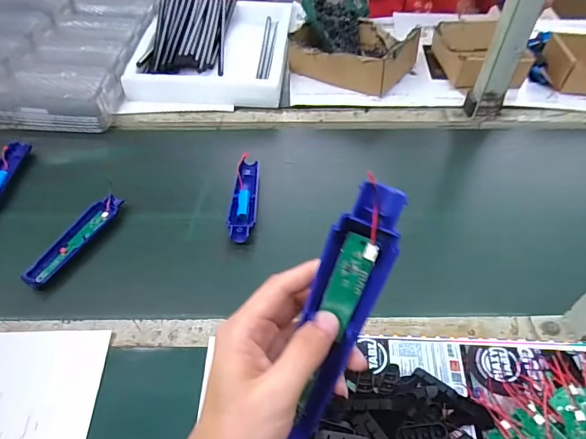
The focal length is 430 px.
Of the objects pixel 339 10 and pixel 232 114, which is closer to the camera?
pixel 232 114

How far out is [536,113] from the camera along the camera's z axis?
83.4cm

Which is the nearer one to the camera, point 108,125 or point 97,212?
point 97,212

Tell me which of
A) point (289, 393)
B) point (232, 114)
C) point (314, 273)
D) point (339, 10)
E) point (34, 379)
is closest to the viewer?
point (289, 393)

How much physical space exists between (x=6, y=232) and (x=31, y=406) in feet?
1.108

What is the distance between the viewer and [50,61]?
87.2cm

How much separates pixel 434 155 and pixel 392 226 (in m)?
0.585

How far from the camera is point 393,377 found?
0.436m

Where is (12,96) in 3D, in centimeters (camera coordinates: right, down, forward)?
(-50.2, -21.5, 79.7)

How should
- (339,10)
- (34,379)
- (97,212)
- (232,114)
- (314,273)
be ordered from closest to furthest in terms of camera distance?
(314,273)
(34,379)
(97,212)
(232,114)
(339,10)

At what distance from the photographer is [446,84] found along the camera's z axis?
34.94 inches

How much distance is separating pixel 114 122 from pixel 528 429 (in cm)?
77.1

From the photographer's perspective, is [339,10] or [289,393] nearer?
[289,393]

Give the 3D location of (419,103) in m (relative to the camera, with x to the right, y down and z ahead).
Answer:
(0.235, -0.210, 0.840)

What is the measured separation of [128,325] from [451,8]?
3.695 feet

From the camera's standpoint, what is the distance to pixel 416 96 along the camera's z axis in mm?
861

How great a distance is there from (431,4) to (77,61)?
0.861 m

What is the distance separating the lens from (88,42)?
92.7 cm

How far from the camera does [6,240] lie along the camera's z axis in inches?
26.63

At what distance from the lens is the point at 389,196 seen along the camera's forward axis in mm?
245

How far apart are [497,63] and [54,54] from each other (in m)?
0.814

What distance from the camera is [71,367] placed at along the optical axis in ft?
1.559

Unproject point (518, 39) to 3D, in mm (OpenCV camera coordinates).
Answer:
(347, -271, 708)
